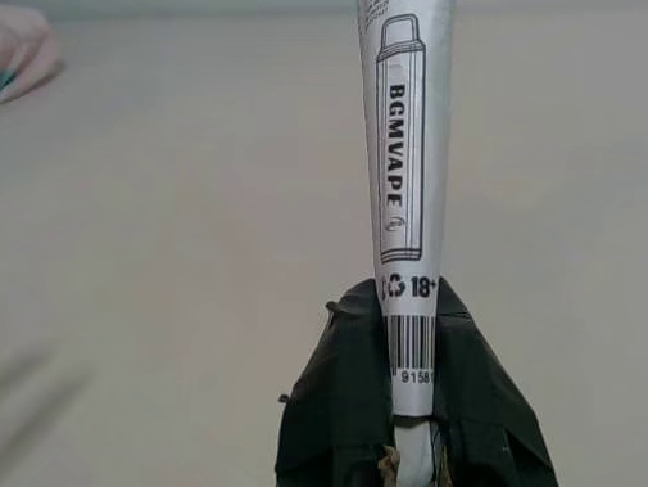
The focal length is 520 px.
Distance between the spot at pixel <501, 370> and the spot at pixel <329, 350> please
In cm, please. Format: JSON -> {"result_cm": 2.5}
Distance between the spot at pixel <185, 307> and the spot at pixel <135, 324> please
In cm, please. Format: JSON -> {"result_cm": 3.4}
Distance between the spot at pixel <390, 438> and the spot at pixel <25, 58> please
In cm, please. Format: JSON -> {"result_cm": 83.9}
